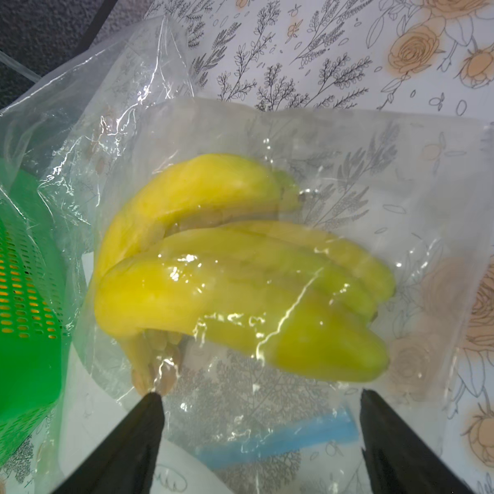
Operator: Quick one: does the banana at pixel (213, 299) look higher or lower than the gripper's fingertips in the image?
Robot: Higher.
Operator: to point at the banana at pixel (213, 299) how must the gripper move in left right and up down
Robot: Left: 2.0 cm / up: 1.5 cm.
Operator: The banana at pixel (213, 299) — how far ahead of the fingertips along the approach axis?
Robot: 3.7 cm.
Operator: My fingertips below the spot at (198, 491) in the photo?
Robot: No.
